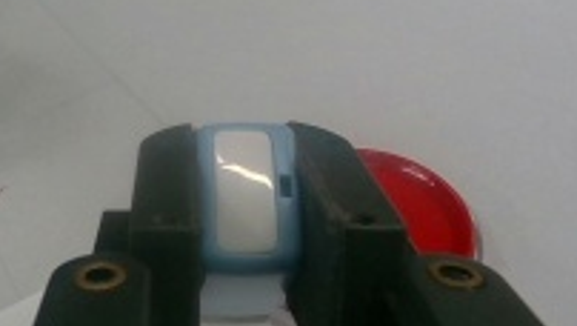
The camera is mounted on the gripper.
The camera is separated from the blue-and-white stamp located at x=244, y=190 by 9 cm.
Between the surface at x=441, y=235 and the surface at x=212, y=72, the one closer to the camera is the surface at x=441, y=235.
The surface at x=564, y=195 sits 25 cm from the camera.
In this image, the depth of the surface at x=258, y=210 is roughly 9 cm.
The vector from the blue-and-white stamp located at x=244, y=190 to the surface at x=564, y=195 has a length of 20 cm.
